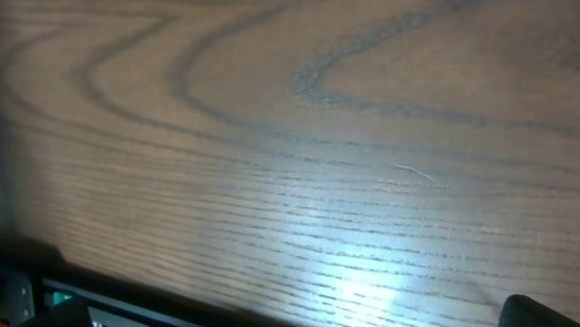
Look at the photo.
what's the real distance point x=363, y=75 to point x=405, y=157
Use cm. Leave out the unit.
5.0
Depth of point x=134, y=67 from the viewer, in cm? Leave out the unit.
30.3
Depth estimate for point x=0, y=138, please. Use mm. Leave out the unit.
390
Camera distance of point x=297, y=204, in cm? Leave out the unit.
25.8
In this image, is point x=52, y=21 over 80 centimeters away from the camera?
No
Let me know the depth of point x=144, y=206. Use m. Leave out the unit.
0.318
